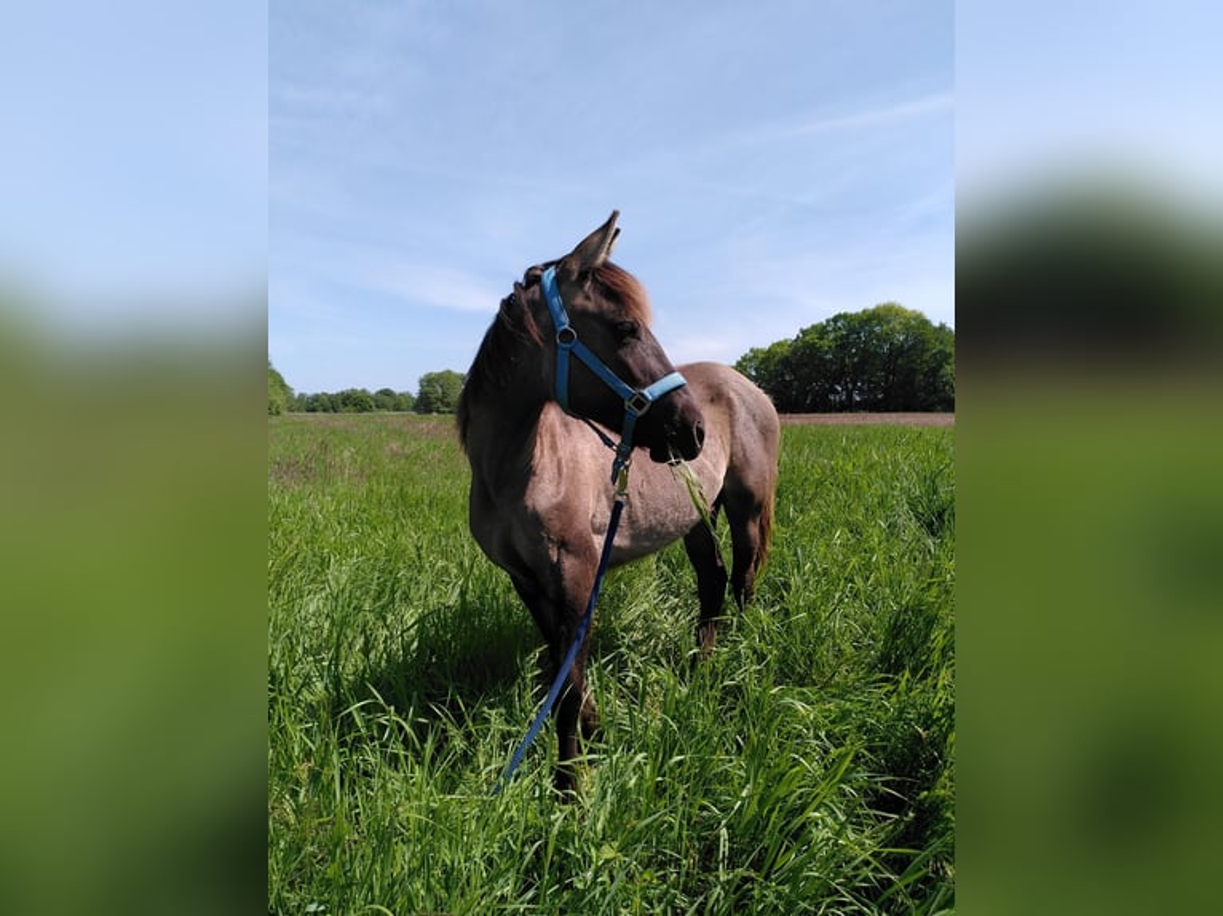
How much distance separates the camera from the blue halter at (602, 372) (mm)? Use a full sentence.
The depth of the blue halter at (602, 372) is 1678 mm.

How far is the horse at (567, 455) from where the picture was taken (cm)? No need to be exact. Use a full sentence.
Along the camera's viewing axis, the horse at (567, 455) is 188 cm out.

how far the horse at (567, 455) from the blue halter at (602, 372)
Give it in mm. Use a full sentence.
The 3D distance between the horse at (567, 455) and the blue halter at (602, 372) comes to 311 mm.

